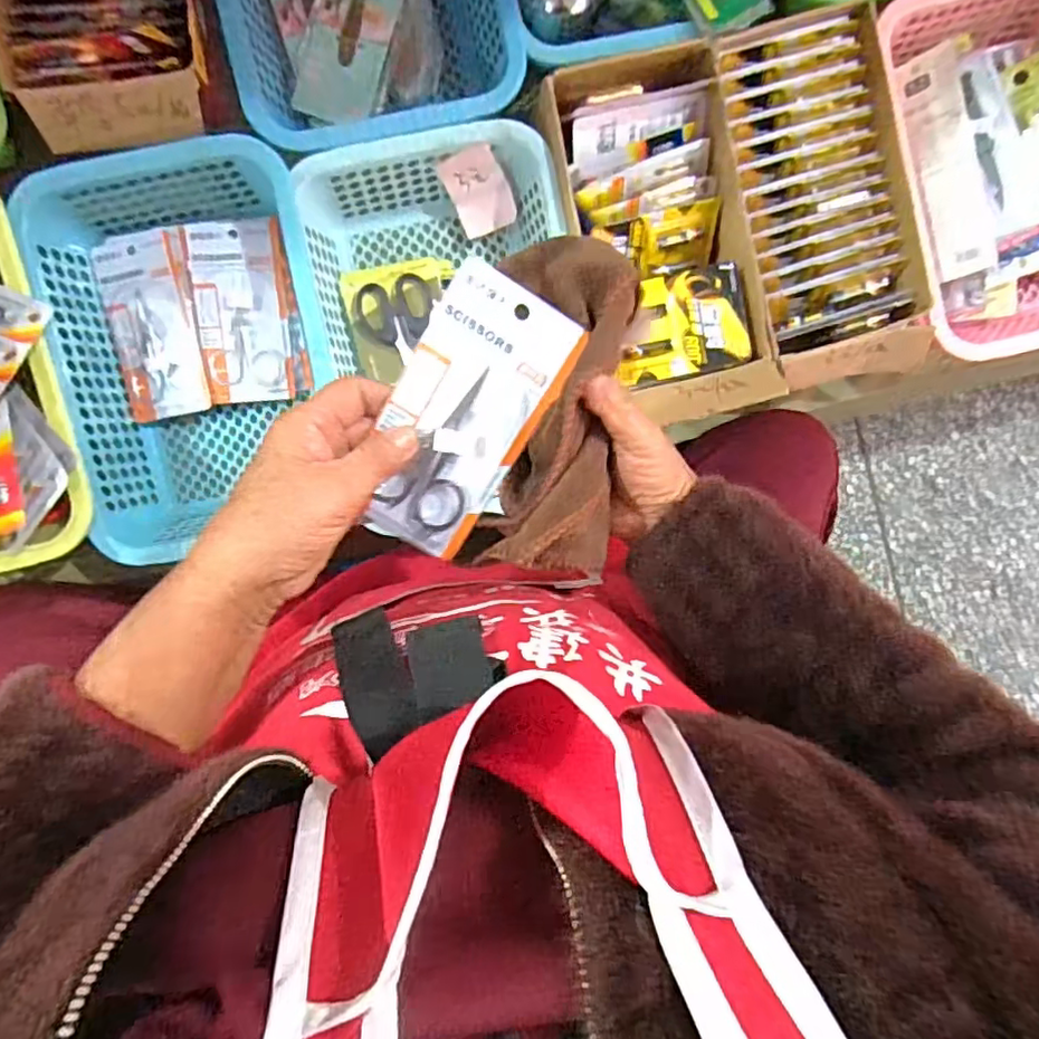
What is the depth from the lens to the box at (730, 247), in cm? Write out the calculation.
Opposite edges: (616, 56), (699, 421)
Actual span across the view ~ 31.1 cm
Apparent span = sqrt((699 - 616)**2 + (421 - 56)**2) = 374 px
Focal length ~ 690 px
Distance from the camera = focal length * actual span / apparent span = 690 * 31.1 / 374 = 57.4 cm
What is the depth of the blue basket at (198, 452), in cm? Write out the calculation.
Opposite edges: (74, 161), (176, 560)
Actual span across the view ~ 34.5 cm
Apparent span = sqrt((176 - 74)**2 + (560 - 161)**2) = 412 px
Distance from the camera = focal length * actual span / apparent span = 690 * 34.5 / 412 = 57.8 cm
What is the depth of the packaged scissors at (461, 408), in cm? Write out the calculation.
Opposite edges: (530, 291), (374, 533)
Actual span across the view ~ 15.5 cm
Apparent span = sqrt((530 - 374)**2 + (533 - 291)**2) = 288 px
Distance from the camera = focal length * actual span / apparent span = 690 * 15.5 / 288 = 37.1 cm
